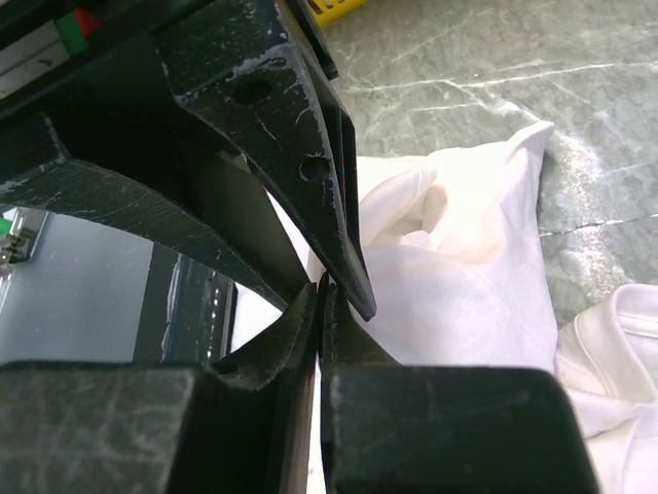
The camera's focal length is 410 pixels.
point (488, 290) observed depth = 7 in.
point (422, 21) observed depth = 16 in.
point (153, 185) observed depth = 4 in.
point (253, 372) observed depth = 3 in.
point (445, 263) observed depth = 8 in.
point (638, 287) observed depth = 9 in.
